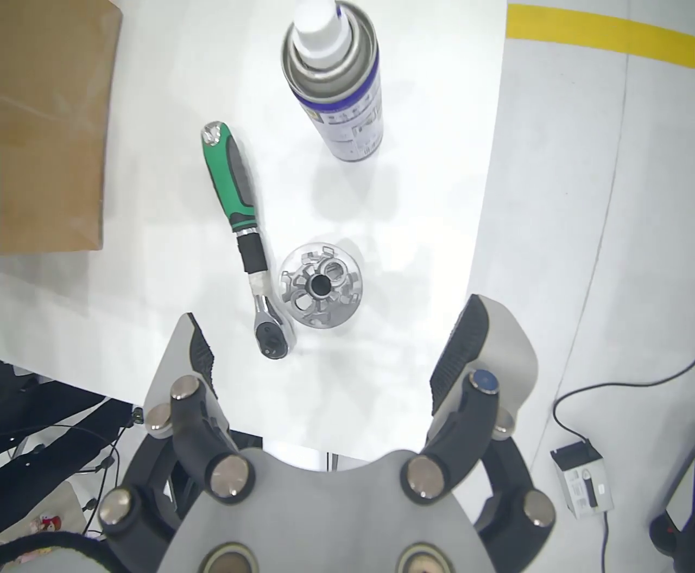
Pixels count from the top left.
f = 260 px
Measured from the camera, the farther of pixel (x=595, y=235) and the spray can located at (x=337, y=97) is pixel (x=595, y=235).
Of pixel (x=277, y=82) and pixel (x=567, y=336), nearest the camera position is pixel (x=277, y=82).
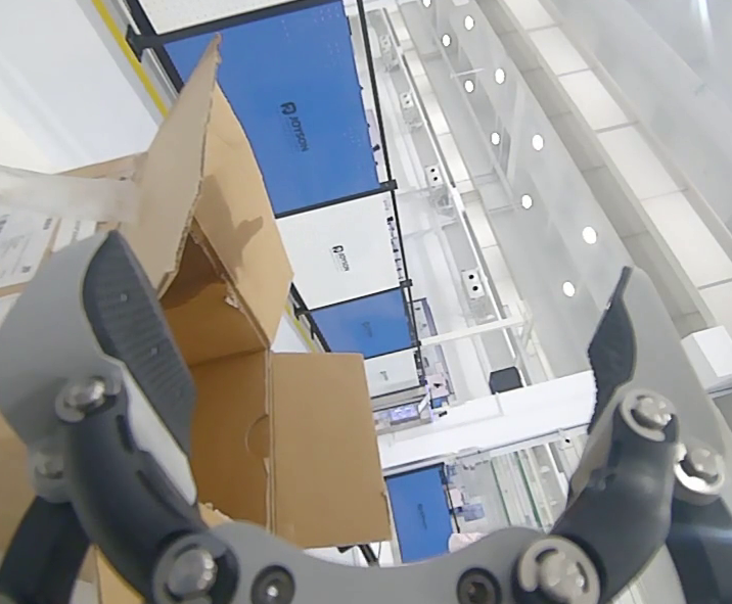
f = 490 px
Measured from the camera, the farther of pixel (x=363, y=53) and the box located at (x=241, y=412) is pixel (x=363, y=53).
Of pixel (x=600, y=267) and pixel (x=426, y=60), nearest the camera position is pixel (x=600, y=267).
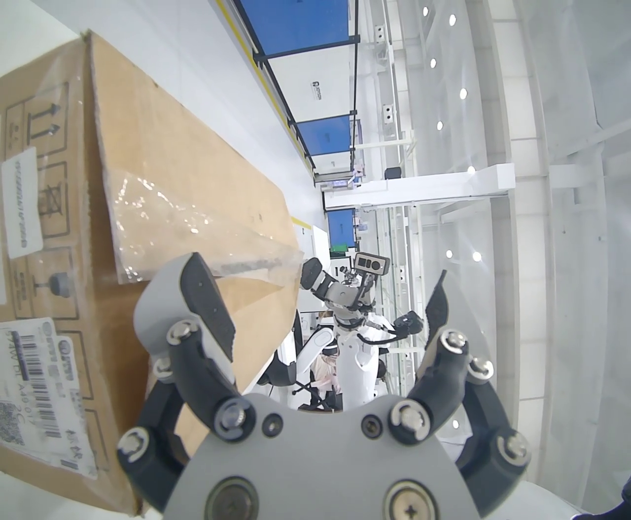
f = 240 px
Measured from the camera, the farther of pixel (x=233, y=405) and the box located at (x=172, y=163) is the box located at (x=172, y=163).
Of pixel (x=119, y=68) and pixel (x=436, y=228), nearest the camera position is pixel (x=119, y=68).
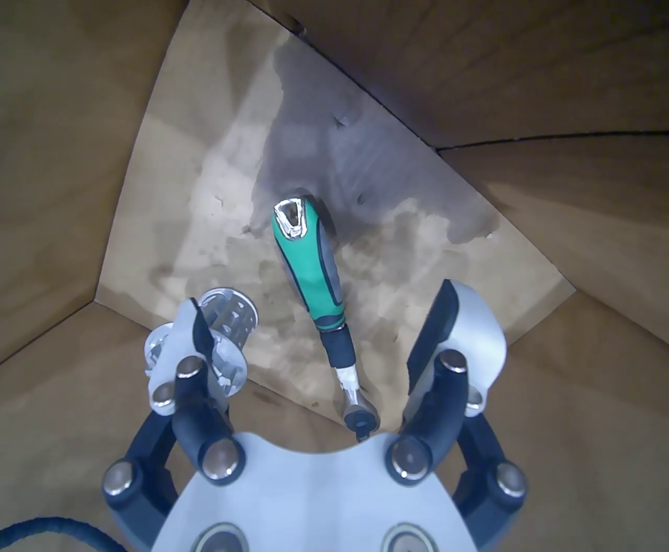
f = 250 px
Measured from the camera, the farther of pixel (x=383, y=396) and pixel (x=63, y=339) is pixel (x=383, y=396).
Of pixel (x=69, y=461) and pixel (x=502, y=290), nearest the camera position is pixel (x=69, y=461).
